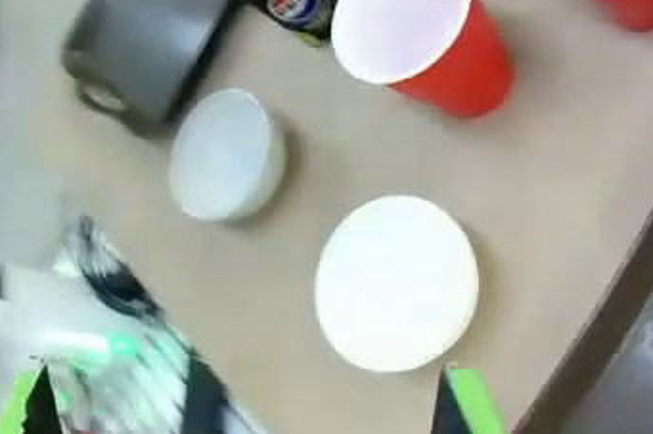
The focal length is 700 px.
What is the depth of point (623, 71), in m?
0.397
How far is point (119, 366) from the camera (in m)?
0.897
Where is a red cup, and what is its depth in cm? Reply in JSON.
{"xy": [412, 31], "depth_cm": 42.4}
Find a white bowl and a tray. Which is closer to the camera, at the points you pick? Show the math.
White bowl: pixel (230, 150), depth ≈ 58.8 cm
Tray: pixel (136, 54), depth ≈ 78.7 cm
Compare the depths: 58.8 < 78.7
Closer: white bowl
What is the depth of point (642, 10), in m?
0.359
